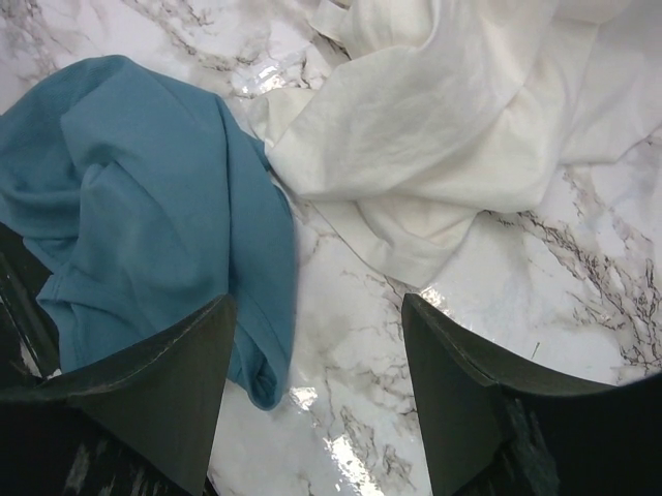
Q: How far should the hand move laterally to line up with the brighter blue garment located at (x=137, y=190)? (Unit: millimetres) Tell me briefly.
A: Roughly 122 millimeters left for the brighter blue garment.
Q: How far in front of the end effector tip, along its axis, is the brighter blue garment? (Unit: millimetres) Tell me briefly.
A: Close to 121 millimeters.
